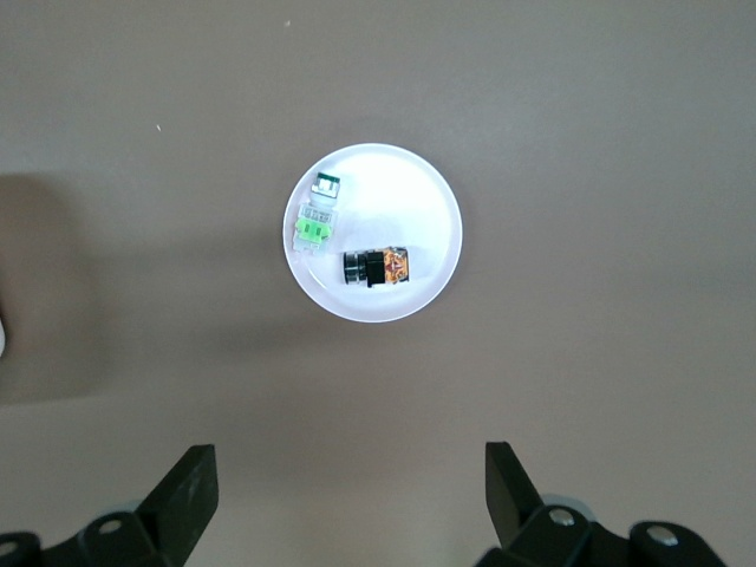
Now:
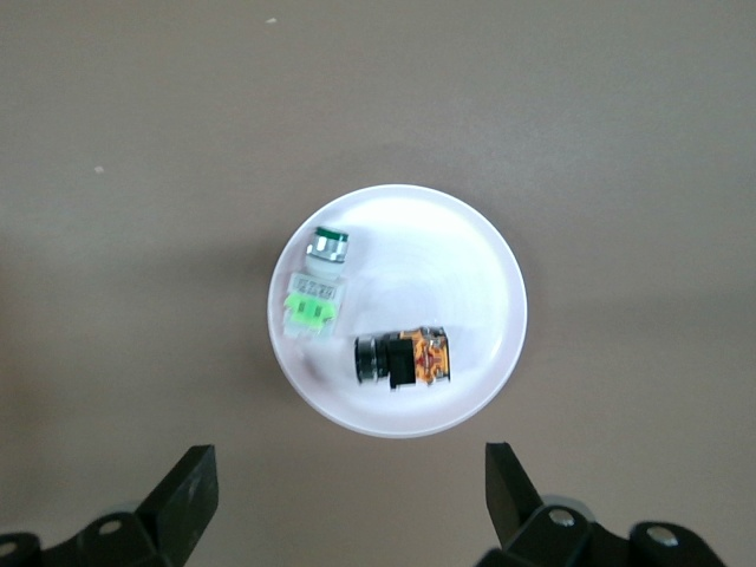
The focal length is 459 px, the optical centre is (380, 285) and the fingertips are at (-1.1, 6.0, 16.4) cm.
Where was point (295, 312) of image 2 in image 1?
[302, 232]
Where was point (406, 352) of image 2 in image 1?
[379, 261]
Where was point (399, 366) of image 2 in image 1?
[374, 271]
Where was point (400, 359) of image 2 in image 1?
[374, 265]
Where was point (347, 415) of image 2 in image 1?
[337, 308]
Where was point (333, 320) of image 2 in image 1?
[328, 238]
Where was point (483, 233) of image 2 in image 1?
[434, 181]
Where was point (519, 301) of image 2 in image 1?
[457, 230]
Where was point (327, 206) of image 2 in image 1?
[326, 157]
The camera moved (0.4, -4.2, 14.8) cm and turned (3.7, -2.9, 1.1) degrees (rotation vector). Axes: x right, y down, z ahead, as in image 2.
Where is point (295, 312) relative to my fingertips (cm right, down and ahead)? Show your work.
Same point in image 1: (302, 232)
Lens distortion: small
Corrected for the turn = (302, 232) rotated by (-3.7, 2.9, -1.1) degrees = (325, 263)
Shift in y = 263 - 312 = -49 px
Pixels from centre = 263 - 285 = -22 px
Depth = (focal length * move down - pixels from centre * move ahead) / shift = (459 * (-4.2) - (-22) * 14.8) / (-49) = (-1927.8 - (-325.6)) / (-49) = -1602.2 / (-49) = 32.7 cm
Right of the camera = (x - centre x) * depth / focal length = (295 - 380) * 32.7 / 459 = -6.1 cm
Down from the camera = (y - centre y) * depth / focal length = (312 - 285) * 32.7 / 459 = 1.9 cm
Offset = (right, down, depth) - fingertips = (-6.1, 1.9, 32.7) - (-1.1, 6.0, 16.4) = (-5.0, -4.1, 16.3) cm
Between the fingers? no
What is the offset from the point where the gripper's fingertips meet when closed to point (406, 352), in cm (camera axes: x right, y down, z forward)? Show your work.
Same point in image 1: (379, 261)
Lens distortion: small
Corrected for the turn = (379, 261) rotated by (-3.7, 2.9, -1.1) degrees = (402, 290)
Shift in y = 290 - 352 = -62 px
Pixels from centre = 290 - 285 = 5 px
Depth = (focal length * move down - pixels from centre * move ahead) / shift = (459 * (-4.2) - 5 * 14.8) / (-62) = (-1927.8 - 74) / (-62) = -2001.8 / (-62) = 32.3 cm
Right of the camera = (x - centre x) * depth / focal length = (406 - 380) * 32.3 / 459 = 1.8 cm
Down from the camera = (y - centre y) * depth / focal length = (352 - 285) * 32.3 / 459 = 4.7 cm
Offset = (right, down, depth) - fingertips = (1.8, 4.7, 32.3) - (-1.1, 6.0, 16.4) = (2.9, -1.3, 15.9) cm
Between the fingers? no
